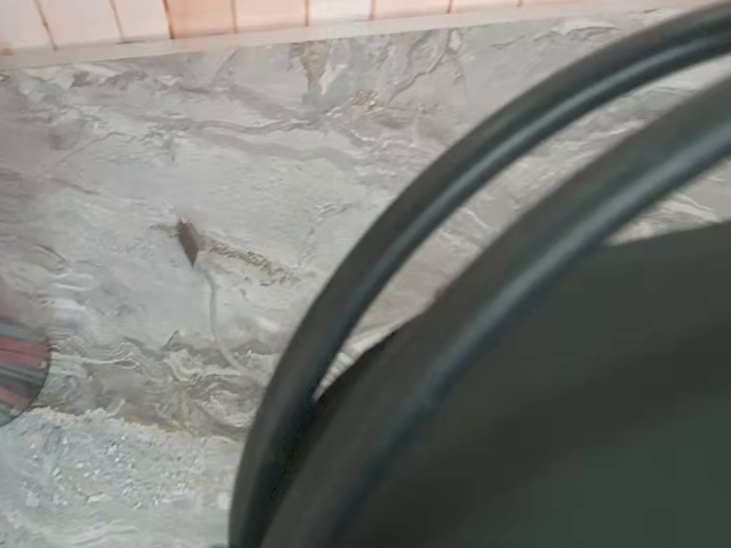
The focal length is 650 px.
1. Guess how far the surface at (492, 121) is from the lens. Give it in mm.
I'd say 79 mm.
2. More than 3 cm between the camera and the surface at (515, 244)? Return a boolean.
True
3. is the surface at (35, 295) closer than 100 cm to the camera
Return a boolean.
True
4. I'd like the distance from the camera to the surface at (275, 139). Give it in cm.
About 54.8 cm from the camera.
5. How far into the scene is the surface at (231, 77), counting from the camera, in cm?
57.5 cm or so.
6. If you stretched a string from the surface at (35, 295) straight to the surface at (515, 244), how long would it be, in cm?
About 48.4 cm apart.
